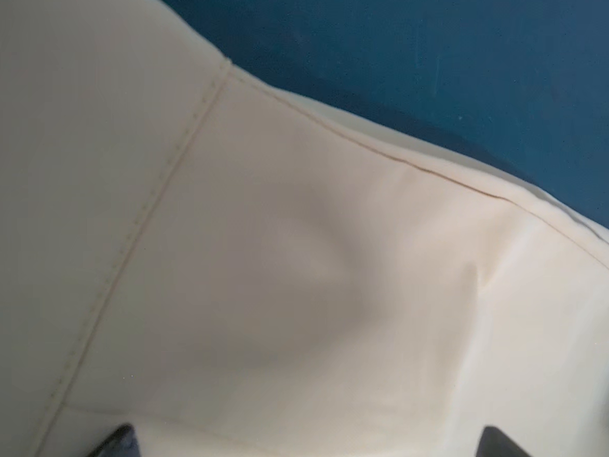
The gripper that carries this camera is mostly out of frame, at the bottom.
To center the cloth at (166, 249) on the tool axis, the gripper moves 3.9 centimeters left and 4.3 centimeters up.
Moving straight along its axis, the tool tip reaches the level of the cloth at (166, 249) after 3.0 centimeters.
